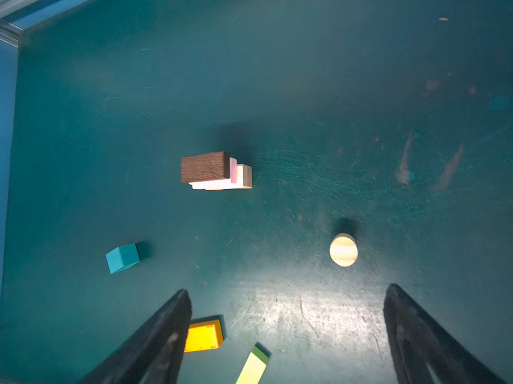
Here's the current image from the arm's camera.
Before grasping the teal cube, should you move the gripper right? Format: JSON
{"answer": false}
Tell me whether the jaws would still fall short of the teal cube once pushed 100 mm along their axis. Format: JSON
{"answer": true}
